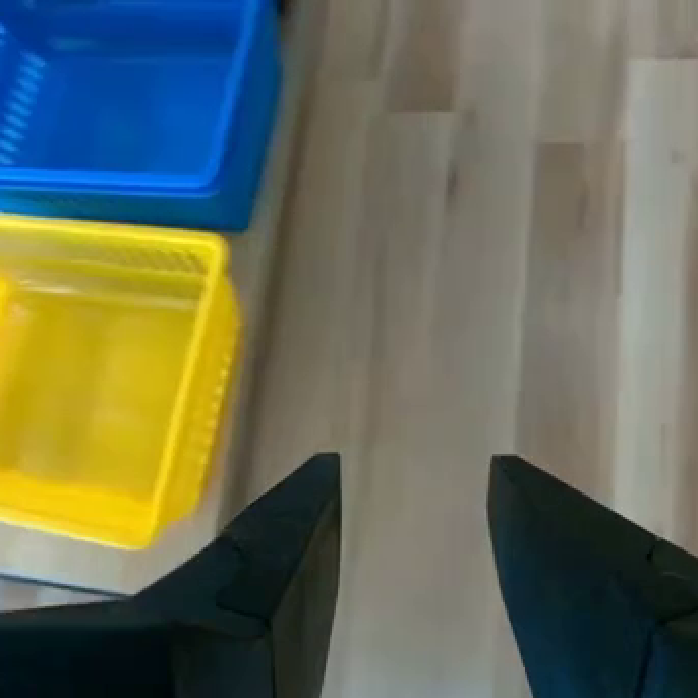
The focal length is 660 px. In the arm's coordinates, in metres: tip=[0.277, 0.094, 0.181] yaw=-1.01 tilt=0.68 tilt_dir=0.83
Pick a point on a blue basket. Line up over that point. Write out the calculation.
Blue basket: pixel (88, 112)
Going straight down, the gripper lands at: (483, 544)
Gap right in the image ≈ -0.192 m
Gap up in the image ≈ 0.220 m
Image right, in the arm's axes = (cos(yaw), sin(yaw)) = (cos(-1.01), sin(-1.01)) = (0.532, -0.847)
Image up, in the arm's axes = (-sin(yaw), cos(yaw)) = (0.847, 0.532)
Move = gap right × image right + gap up × image up = -0.192 × (0.532, -0.847) + 0.220 × (0.847, 0.532) = (0.084, 0.280) m
Target = tip + move = (0.277, 0.094) + (0.084, 0.280) = (0.361, 0.374) m
Length of the move = √(0.084² + 0.280²) = 0.292 m
Already lined up (within 0.02 m)? 0.292 ≥ 0.02, so no
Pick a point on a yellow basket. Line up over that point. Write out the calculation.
Yellow basket: pixel (21, 410)
Going straight down, the gripper lands at: (483, 544)
Gap right in the image ≈ -0.211 m
Gap up in the image ≈ 0.061 m
Image right, in the arm's axes = (cos(yaw), sin(yaw)) = (cos(-1.01), sin(-1.01)) = (0.532, -0.847)
Image up, in the arm's axes = (-sin(yaw), cos(yaw)) = (0.847, 0.532)
Move = gap right × image right + gap up × image up = -0.211 × (0.532, -0.847) + 0.061 × (0.847, 0.532) = (-0.061, 0.211) m
Target = tip + move = (0.277, 0.094) + (-0.061, 0.211) = (0.216, 0.305) m
Length of the move = √((-0.061)² + 0.211²) = 0.220 m
Already lined up (within 0.02 m)? 0.220 ≥ 0.02, so no
